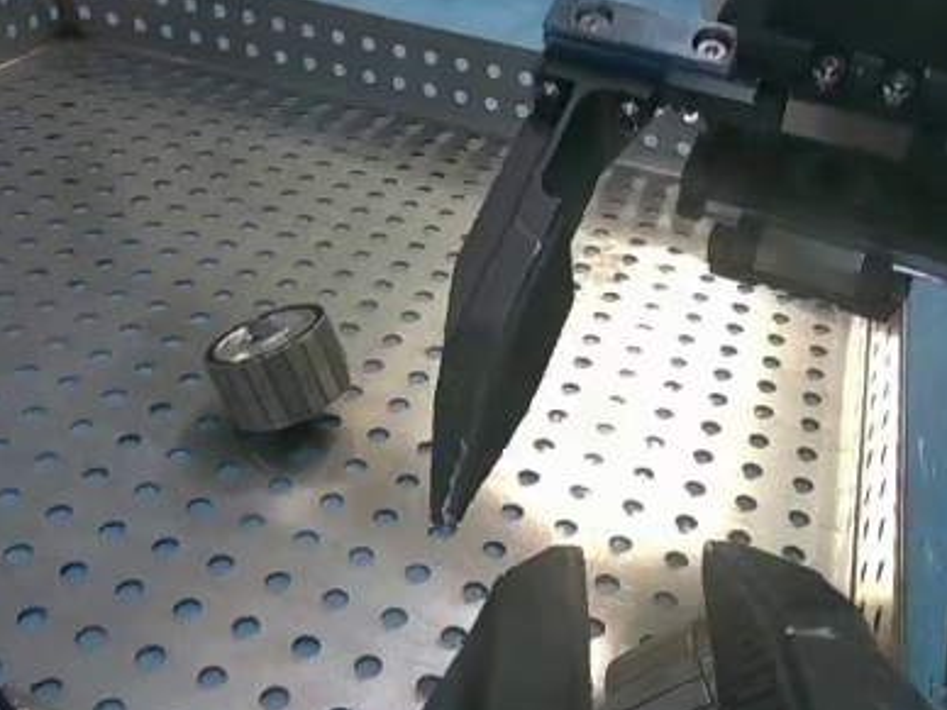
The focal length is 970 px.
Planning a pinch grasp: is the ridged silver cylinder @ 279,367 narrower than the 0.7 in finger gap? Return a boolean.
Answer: false
